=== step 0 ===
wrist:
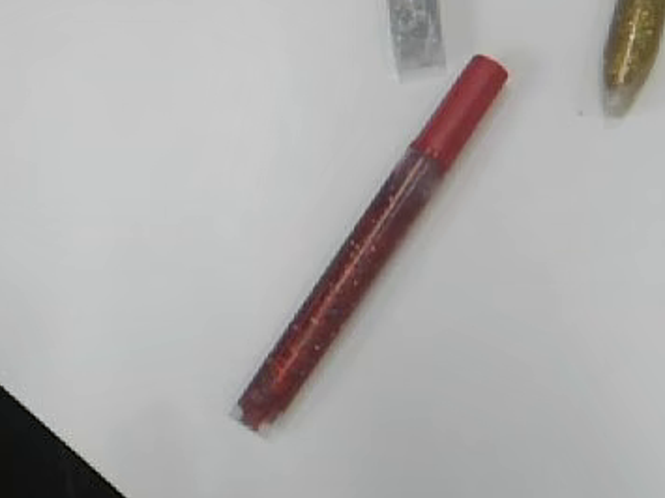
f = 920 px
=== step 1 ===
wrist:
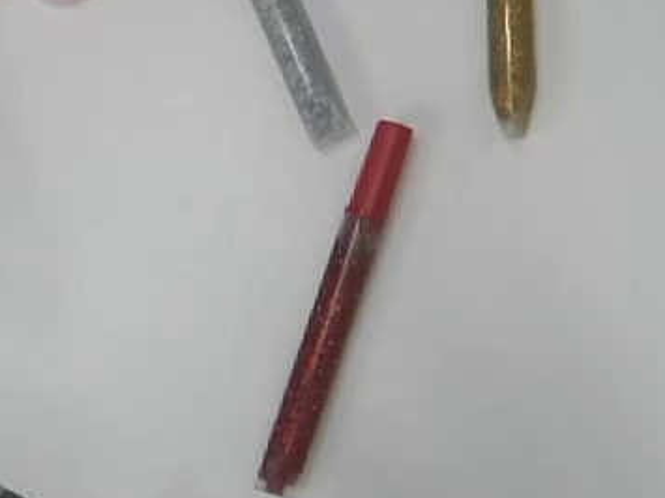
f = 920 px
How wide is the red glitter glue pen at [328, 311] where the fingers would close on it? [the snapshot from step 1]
15 mm
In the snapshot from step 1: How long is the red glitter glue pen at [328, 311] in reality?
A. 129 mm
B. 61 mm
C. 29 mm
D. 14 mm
A
